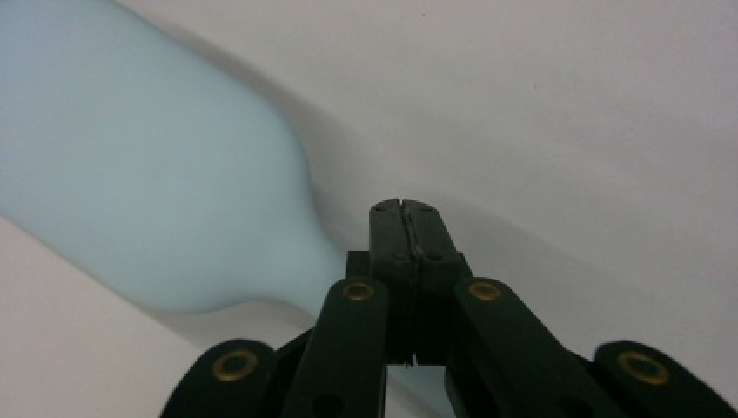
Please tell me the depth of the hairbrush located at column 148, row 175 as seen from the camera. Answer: 10.1cm
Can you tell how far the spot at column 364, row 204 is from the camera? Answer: 13.8cm
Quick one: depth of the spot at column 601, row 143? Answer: 13.7cm
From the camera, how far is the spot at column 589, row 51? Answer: 14.4cm
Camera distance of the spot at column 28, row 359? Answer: 13.5cm
